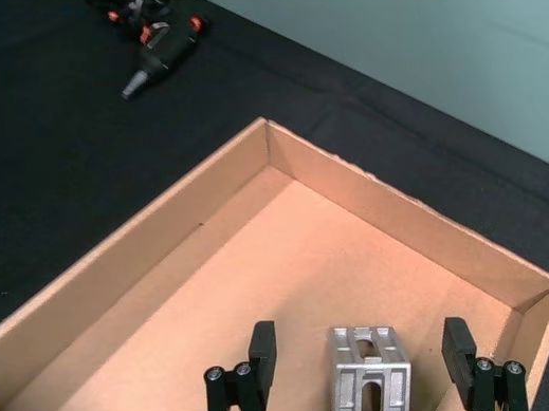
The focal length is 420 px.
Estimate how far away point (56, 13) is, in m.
0.40
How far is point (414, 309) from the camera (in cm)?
23.6
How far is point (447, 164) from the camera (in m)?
0.31
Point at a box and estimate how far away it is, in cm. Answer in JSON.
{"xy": [278, 232], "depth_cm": 26.1}
